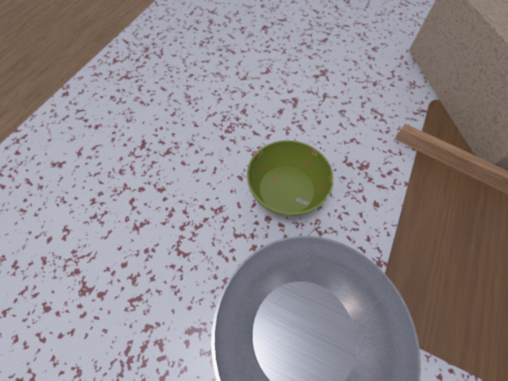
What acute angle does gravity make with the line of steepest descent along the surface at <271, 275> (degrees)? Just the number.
49
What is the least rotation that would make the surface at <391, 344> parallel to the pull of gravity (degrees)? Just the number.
33
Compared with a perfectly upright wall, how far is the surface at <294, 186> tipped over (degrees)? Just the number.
90
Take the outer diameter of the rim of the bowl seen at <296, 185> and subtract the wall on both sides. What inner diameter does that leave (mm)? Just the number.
76
